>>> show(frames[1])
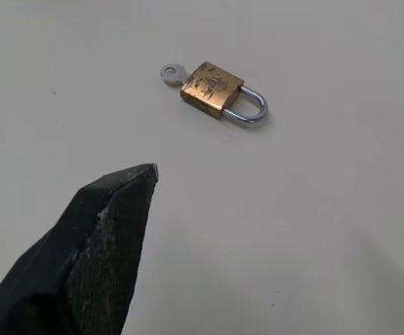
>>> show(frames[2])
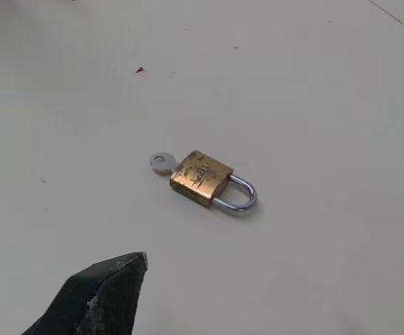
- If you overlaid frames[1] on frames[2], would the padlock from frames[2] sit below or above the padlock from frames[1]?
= below
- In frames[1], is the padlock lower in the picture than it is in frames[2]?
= no
